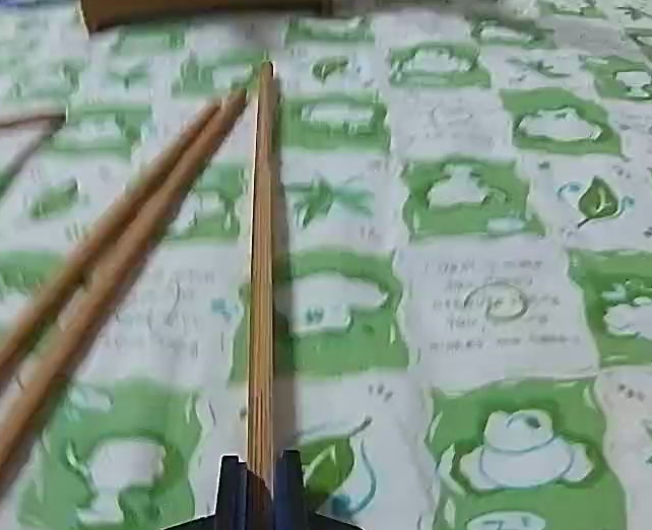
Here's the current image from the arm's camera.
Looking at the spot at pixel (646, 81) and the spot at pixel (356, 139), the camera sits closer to the spot at pixel (356, 139).
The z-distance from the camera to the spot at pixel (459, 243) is 18 cm.
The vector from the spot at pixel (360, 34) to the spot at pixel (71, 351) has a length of 21 cm.
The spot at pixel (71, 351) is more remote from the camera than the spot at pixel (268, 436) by 2 cm.
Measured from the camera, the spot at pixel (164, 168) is 21 cm away.
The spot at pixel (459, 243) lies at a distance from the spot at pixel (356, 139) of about 6 cm.
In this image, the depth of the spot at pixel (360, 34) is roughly 29 cm.
